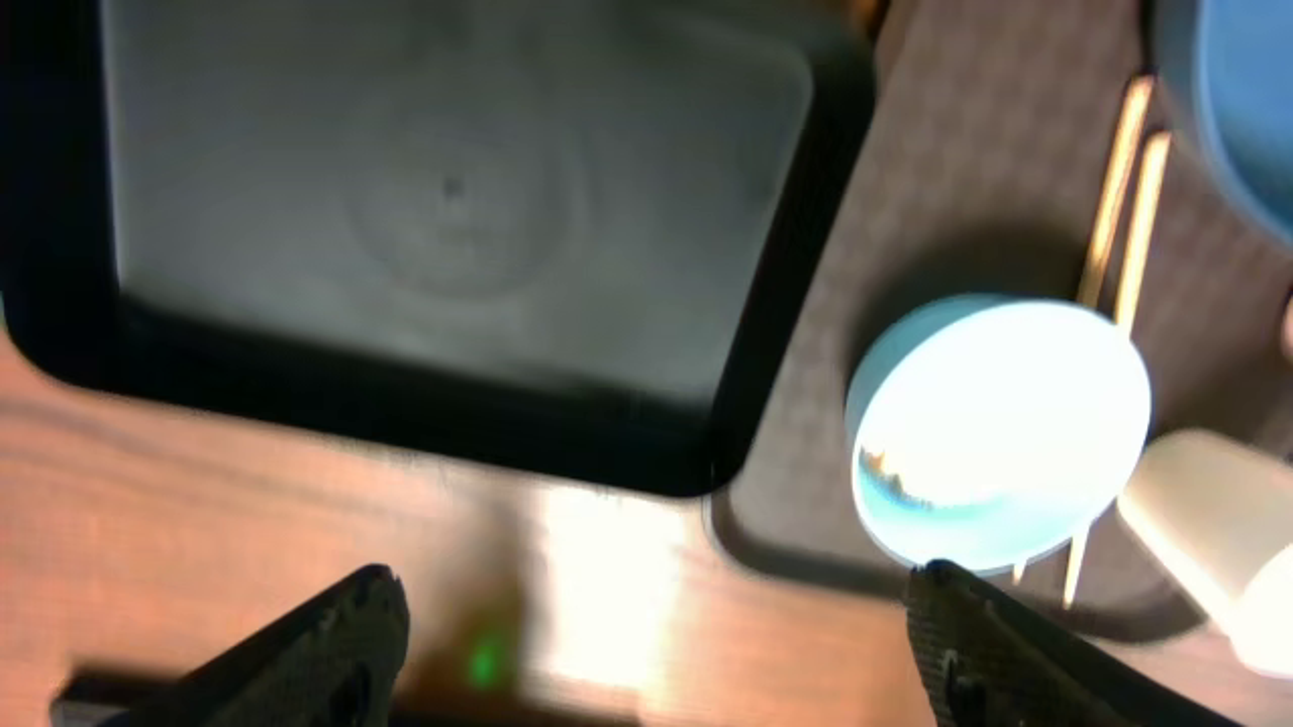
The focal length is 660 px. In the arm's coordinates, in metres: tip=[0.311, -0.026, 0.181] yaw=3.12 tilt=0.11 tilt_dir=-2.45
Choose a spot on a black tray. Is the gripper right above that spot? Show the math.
Black tray: pixel (613, 140)
Where the gripper would land: (612, 273)
Error right in the image ≈ 0.000 m
Error up in the image ≈ 0.052 m
Image right, in the arm's axes = (cos(yaw), sin(yaw)) = (cos(3.12), sin(3.12)) = (-1.000, 0.022)
Image up, in the arm's axes = (-sin(yaw), cos(yaw)) = (-0.022, -1.000)
Move = error right × image right + error up × image up = 0.000 × (-1.000, 0.022) + 0.052 × (-0.022, -1.000) = (-0.001, -0.052) m
New position = tip + move = (0.311, -0.026) + (-0.001, -0.052) = (0.310, -0.078) m
Length of the move = √((-0.001)² + (-0.052)²) = 0.052 m
Lined up (within 0.02 m)? 0.052 ≥ 0.02, so no
